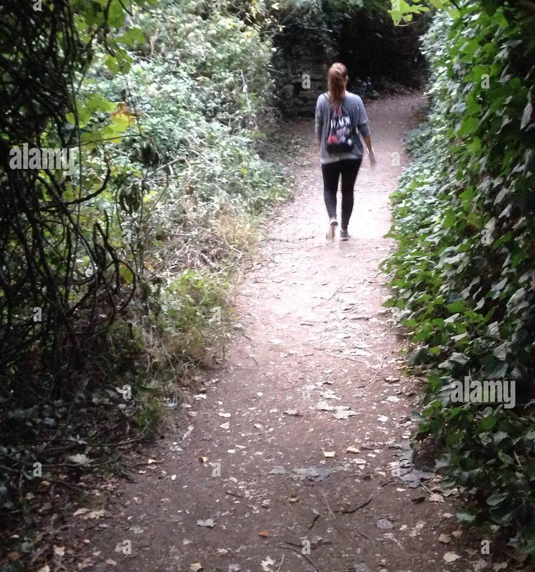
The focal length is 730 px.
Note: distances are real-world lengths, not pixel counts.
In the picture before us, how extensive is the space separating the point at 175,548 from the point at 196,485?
68 cm

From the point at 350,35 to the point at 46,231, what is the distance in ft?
47.9

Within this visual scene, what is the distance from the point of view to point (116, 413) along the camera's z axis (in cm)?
540

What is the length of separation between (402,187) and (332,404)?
5.95 metres

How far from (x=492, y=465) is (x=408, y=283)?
2.77 m

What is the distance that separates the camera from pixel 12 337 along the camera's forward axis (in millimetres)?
4822

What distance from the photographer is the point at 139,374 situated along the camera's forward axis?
5.80 m

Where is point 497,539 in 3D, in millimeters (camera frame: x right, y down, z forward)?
(1259, 1385, 3973)

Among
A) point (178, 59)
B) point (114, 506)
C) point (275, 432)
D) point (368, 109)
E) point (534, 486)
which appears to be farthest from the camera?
point (368, 109)

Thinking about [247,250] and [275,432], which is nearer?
[275,432]

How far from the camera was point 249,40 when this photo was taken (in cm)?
1282

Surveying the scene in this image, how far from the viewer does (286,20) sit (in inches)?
609

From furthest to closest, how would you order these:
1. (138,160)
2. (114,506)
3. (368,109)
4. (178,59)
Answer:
(368,109) → (178,59) → (138,160) → (114,506)

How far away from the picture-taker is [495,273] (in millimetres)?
5268

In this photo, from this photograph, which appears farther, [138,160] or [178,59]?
[178,59]

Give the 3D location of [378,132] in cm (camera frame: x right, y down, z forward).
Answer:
(250, -348, 1633)

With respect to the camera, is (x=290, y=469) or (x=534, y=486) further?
(x=290, y=469)

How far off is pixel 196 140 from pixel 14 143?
6161mm

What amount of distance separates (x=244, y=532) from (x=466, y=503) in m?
1.33

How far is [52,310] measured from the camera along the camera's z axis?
4.90 m

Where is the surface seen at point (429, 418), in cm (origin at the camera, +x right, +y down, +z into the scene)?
(113, 93, 507)

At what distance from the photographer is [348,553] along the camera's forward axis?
4.11m

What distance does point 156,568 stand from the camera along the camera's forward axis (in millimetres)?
4079
